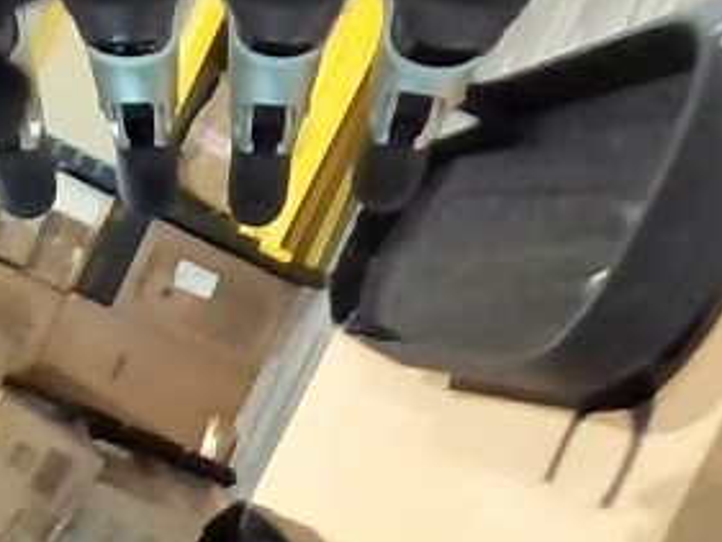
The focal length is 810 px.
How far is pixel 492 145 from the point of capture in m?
0.418

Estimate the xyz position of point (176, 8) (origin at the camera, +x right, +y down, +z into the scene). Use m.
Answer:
(-0.028, -0.040, 0.122)

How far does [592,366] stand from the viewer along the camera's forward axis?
0.282 metres

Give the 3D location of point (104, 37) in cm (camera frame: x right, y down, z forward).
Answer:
(-4.0, -3.7, 12.3)

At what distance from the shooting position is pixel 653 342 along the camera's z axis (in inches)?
10.91

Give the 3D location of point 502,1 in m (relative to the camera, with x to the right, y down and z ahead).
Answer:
(0.017, -0.034, 0.112)

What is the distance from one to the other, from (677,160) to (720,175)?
13mm

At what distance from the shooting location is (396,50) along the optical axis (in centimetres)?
13.0

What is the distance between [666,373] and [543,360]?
35mm

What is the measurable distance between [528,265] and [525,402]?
0.062 m

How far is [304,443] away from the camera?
0.502m

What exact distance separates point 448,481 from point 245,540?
0.493 feet

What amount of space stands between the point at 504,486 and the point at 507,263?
0.102 m

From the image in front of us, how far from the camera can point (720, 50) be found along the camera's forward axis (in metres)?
0.283

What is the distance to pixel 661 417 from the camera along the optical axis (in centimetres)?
27.5

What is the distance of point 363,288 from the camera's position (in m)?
0.487

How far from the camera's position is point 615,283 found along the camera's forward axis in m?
0.274
